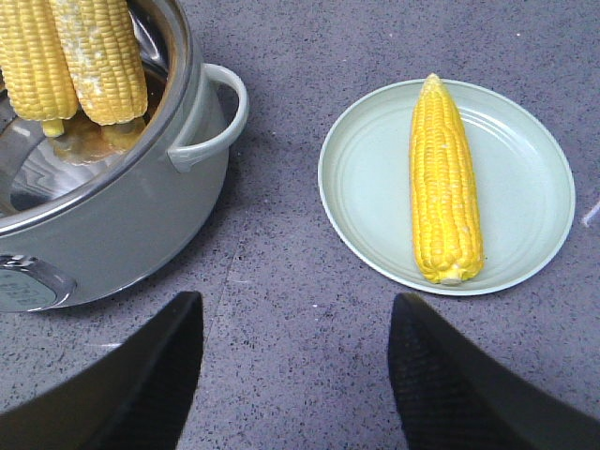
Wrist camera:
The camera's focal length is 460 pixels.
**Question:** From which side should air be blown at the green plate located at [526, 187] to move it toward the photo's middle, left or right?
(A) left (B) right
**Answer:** (B) right

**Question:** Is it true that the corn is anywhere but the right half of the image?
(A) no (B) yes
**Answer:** (A) no

